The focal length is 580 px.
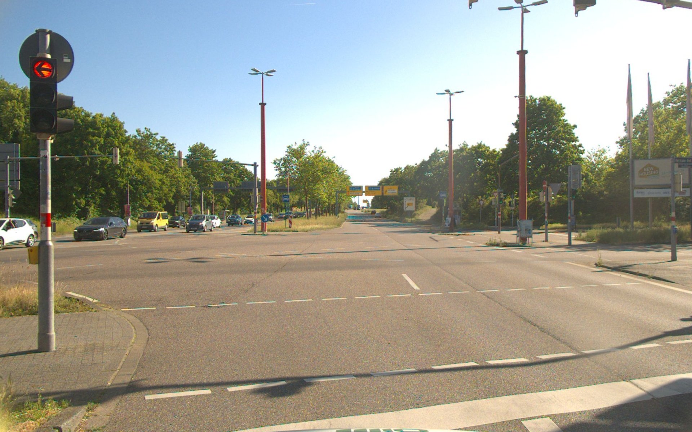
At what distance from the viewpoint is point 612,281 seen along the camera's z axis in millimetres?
14068

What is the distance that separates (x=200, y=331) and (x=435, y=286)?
20.9 feet

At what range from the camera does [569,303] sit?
10.6 meters

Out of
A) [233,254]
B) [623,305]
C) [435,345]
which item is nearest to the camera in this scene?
[435,345]

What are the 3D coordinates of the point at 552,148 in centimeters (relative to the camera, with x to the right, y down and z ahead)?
(2228, -679, 6462)

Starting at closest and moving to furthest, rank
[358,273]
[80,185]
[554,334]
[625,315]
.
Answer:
1. [554,334]
2. [625,315]
3. [358,273]
4. [80,185]

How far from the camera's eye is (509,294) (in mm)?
11647

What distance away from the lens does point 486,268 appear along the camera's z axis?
17.1 metres

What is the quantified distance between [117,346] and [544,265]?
14.0 metres

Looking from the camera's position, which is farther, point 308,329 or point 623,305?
point 623,305

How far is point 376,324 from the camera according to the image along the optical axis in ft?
27.8

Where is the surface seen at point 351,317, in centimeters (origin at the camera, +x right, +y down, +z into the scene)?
(-1, 155, 900)

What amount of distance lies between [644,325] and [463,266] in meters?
9.25

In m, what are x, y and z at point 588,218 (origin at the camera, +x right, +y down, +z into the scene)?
(26.50, 0.63, 65.28)

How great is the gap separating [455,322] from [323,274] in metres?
6.78

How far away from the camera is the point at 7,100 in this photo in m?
76.6

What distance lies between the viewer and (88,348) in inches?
266

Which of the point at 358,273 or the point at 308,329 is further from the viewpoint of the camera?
the point at 358,273

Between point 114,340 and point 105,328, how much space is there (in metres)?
0.90

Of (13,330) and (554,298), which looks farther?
(554,298)

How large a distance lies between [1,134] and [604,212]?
2946 inches

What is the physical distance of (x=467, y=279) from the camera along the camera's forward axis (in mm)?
14106

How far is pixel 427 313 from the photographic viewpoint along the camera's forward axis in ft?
31.1
